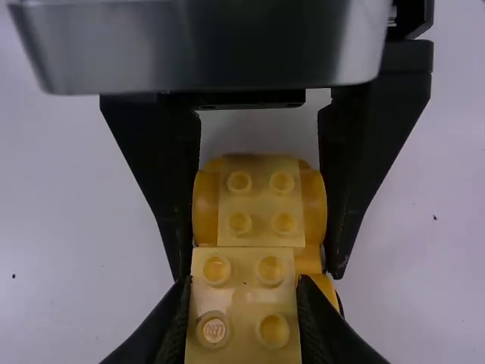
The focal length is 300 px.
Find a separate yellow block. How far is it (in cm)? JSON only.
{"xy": [238, 272], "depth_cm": 9.1}
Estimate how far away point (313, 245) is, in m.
0.12
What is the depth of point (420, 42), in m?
0.08
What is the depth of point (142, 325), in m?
0.07
